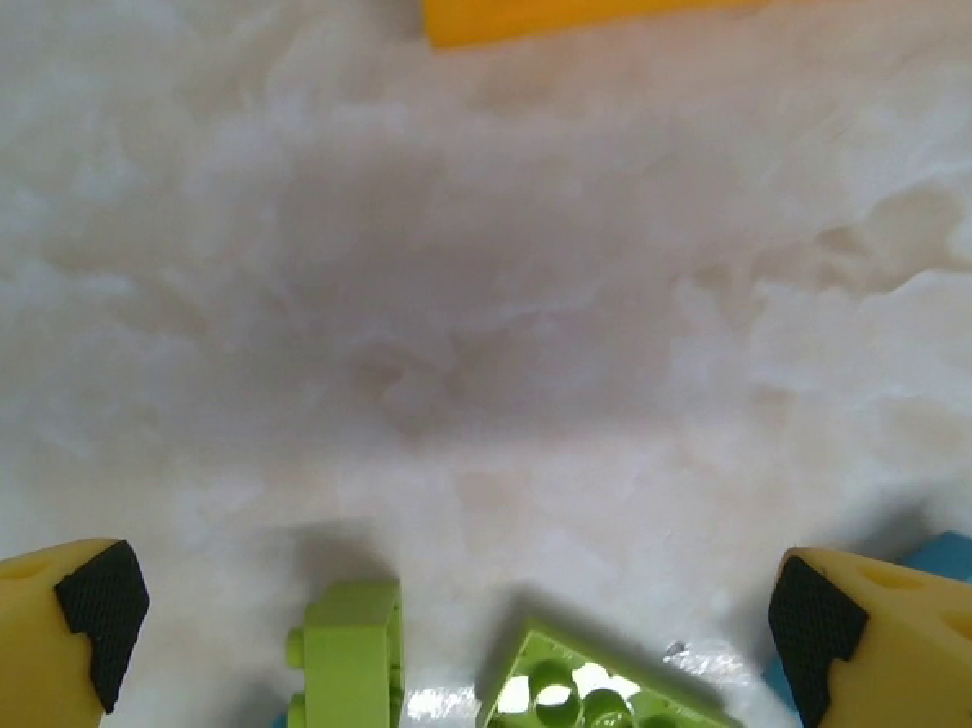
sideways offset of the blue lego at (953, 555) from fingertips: 13 cm right
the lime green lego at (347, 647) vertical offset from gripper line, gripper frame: 5 cm down
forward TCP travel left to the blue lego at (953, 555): 5 cm
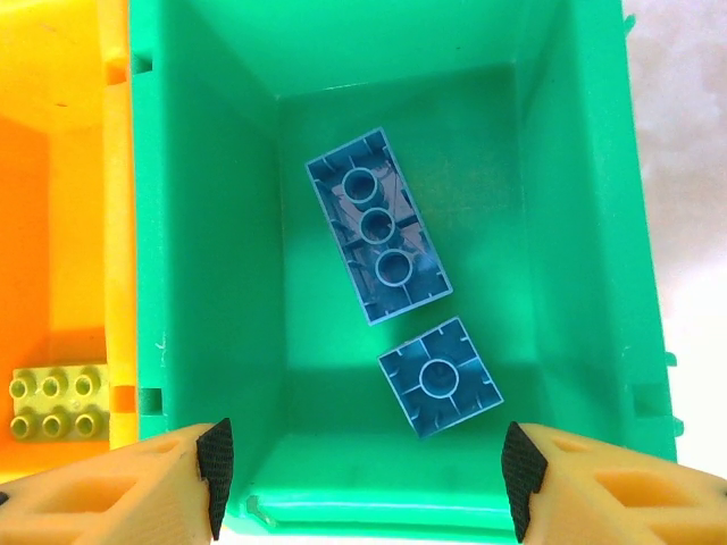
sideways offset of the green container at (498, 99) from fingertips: 5 cm right
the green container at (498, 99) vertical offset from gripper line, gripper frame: 6 cm up
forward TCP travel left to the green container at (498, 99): 11 cm
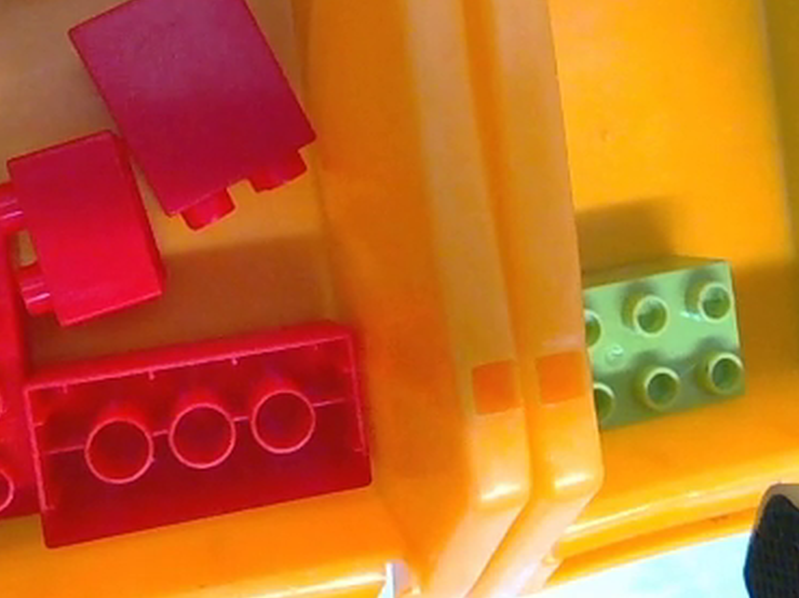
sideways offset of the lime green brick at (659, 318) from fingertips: 7 cm right
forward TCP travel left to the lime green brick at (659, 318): 9 cm
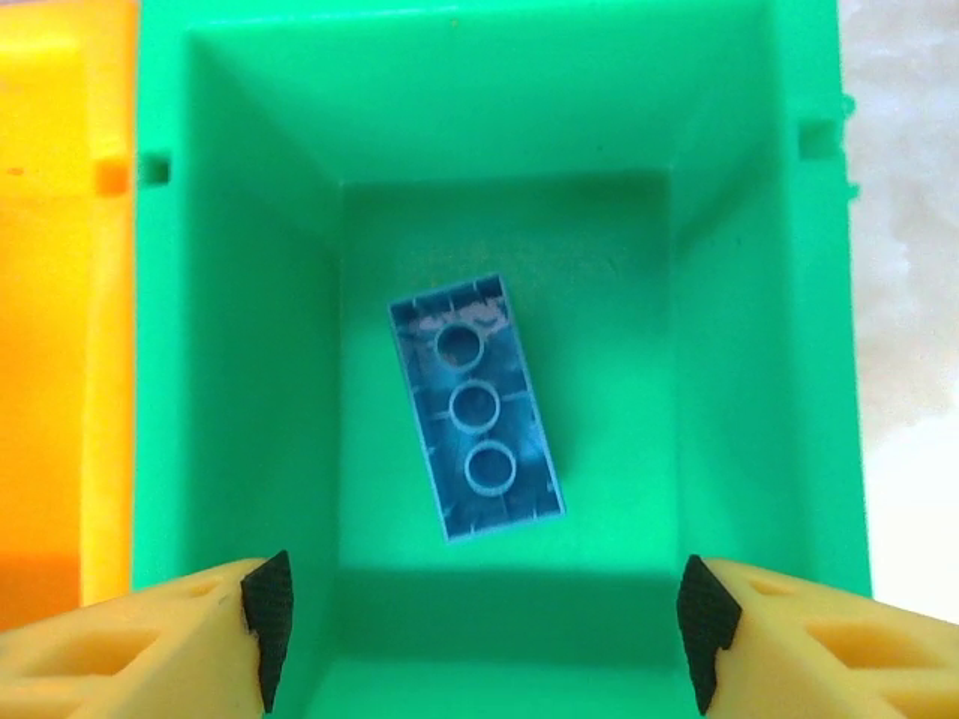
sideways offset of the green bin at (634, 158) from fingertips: 4 cm right
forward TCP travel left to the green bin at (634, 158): 10 cm
